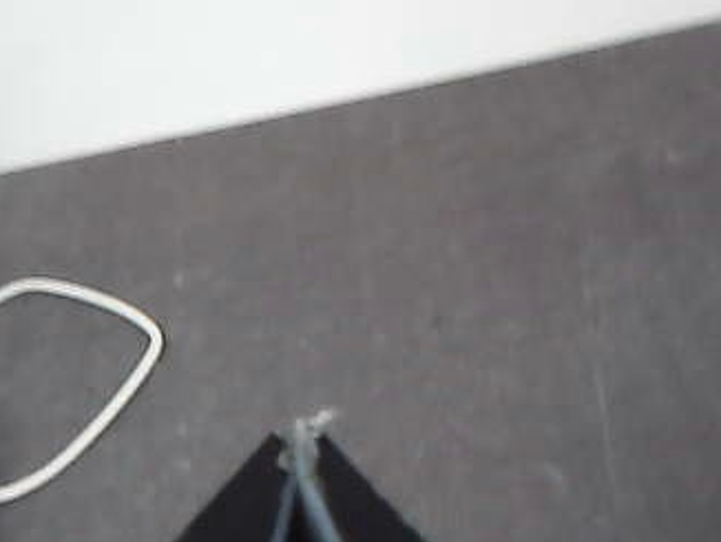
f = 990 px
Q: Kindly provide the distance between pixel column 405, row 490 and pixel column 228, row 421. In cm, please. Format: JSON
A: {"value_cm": 11.8}
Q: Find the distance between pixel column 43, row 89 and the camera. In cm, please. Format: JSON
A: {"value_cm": 79.4}
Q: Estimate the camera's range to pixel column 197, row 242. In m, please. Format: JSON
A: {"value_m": 0.718}
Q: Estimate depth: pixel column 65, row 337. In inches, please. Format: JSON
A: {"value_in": 26.0}
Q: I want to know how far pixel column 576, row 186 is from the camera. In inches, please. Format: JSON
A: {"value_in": 27.4}
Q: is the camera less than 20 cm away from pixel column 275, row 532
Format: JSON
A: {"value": true}
